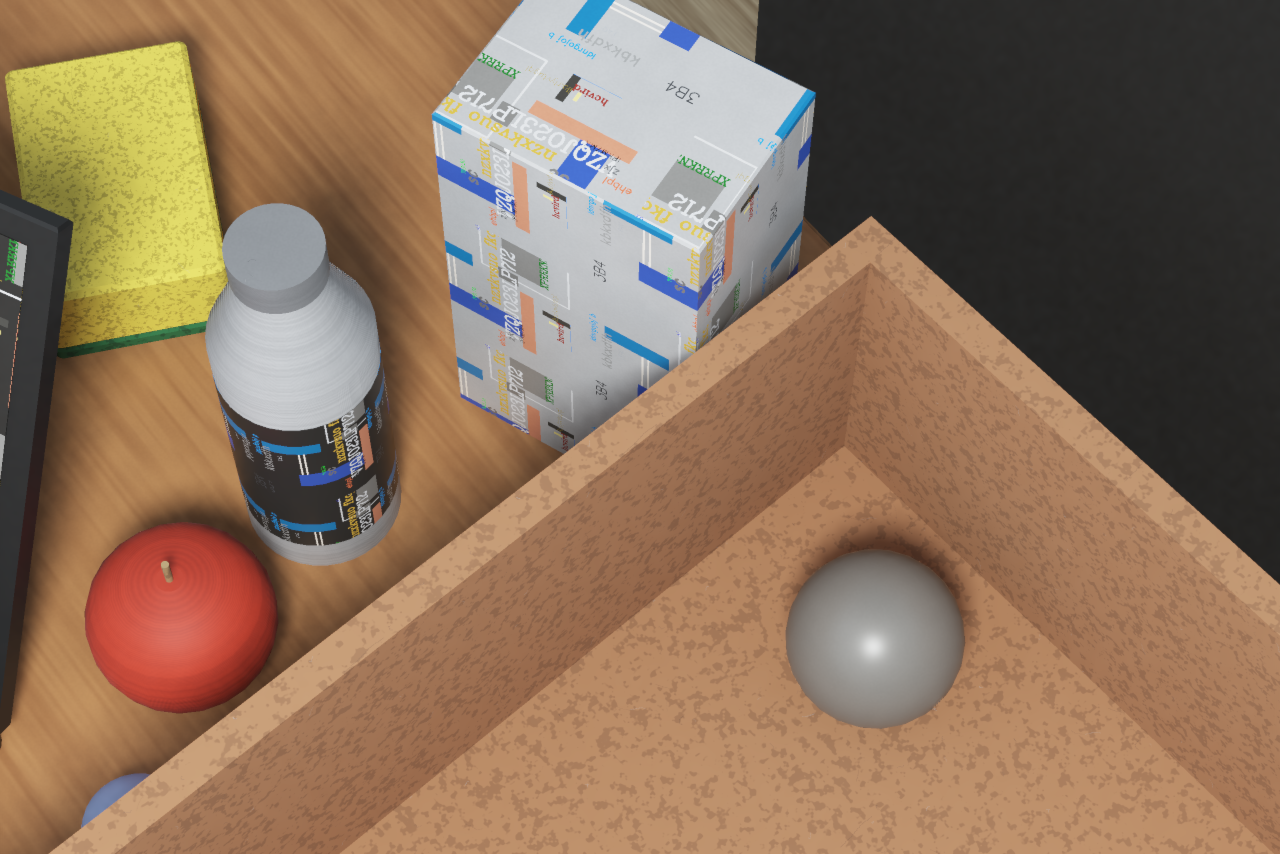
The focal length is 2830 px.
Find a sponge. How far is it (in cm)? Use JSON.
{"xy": [123, 192], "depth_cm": 96.8}
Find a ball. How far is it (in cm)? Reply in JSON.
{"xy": [875, 638], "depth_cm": 86.9}
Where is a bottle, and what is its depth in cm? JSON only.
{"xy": [302, 391], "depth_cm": 84.5}
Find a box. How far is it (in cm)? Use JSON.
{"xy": [609, 206], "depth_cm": 81.1}
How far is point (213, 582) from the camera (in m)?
0.880
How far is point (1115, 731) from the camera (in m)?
0.912
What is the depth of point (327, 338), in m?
0.838
